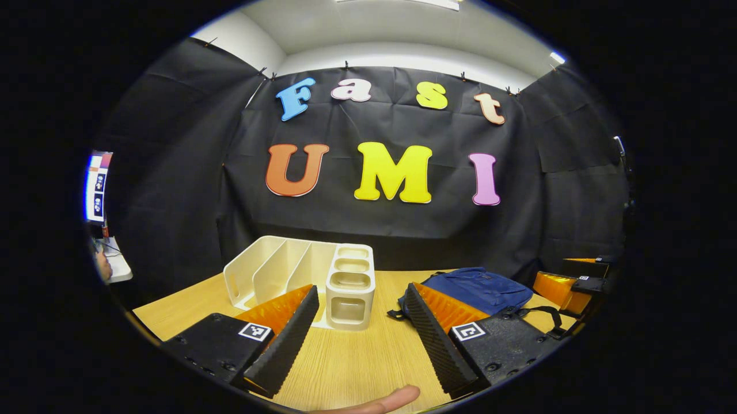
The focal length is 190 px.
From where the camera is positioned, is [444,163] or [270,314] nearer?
[270,314]

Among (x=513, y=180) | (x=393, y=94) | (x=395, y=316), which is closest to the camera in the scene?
(x=395, y=316)

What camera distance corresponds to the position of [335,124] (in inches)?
31.21

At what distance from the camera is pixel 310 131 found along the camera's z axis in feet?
2.579

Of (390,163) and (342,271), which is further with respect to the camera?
(390,163)

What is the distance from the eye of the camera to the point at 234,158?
730 mm

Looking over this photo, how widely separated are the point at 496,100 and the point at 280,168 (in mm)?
1274

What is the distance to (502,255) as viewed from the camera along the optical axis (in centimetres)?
69.8

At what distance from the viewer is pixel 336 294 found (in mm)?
310

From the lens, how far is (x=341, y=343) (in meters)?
0.272

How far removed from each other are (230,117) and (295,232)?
81.5 cm

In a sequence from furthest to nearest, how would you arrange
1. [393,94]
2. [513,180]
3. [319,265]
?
[393,94] → [513,180] → [319,265]

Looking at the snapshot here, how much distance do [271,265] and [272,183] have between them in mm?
517

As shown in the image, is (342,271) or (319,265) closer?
(342,271)

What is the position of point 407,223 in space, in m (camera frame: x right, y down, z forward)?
(0.171, 0.056, 0.778)

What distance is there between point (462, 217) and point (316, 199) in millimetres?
657

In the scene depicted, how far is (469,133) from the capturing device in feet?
2.483

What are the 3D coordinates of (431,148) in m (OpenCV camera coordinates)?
(0.298, -0.335, 0.778)

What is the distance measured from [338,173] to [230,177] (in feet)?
1.862

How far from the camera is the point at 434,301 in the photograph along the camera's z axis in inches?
4.39

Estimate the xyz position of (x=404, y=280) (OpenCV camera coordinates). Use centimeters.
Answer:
(13.9, 29.6, 64.3)

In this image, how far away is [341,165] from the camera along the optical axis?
2.570 ft

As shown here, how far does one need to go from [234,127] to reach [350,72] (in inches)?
30.08
